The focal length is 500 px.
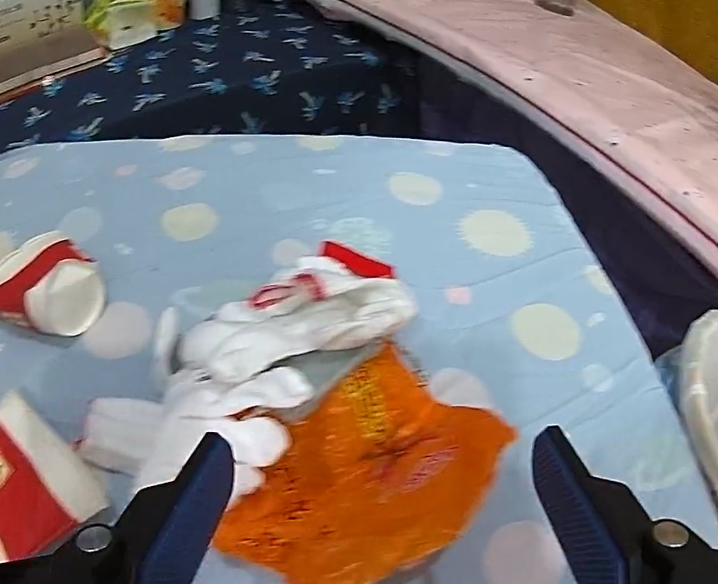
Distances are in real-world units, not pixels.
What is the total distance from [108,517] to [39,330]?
13.8 centimetres

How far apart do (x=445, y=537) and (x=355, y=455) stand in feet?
0.28

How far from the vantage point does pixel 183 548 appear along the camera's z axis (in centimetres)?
8.2

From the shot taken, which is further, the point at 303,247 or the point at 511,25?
the point at 511,25

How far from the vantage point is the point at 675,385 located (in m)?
0.34

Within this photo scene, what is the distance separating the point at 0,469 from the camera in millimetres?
203

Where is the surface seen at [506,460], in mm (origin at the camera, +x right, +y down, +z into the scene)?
(87, 100, 279)

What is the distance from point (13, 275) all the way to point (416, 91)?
752 mm

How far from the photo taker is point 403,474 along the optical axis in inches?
9.82

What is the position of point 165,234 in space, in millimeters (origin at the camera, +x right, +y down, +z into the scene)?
(-154, -46, 376)

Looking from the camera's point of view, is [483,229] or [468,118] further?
[468,118]

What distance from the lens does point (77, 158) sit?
0.45 meters

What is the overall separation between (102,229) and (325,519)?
11.51 inches

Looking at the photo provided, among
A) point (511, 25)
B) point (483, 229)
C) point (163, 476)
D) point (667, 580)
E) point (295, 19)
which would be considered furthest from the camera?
point (295, 19)

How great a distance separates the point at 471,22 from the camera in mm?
769

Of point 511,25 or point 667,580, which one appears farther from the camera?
point 511,25

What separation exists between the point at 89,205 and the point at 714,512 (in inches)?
21.64

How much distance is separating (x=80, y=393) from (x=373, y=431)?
0.18 metres

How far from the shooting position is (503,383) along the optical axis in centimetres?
31.6

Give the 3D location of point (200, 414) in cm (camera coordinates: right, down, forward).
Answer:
(-7.4, 5.6, 22.0)

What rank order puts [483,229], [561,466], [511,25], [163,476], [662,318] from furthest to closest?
[511,25]
[662,318]
[483,229]
[163,476]
[561,466]

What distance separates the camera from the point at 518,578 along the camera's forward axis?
229mm

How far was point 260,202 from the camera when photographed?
0.41m
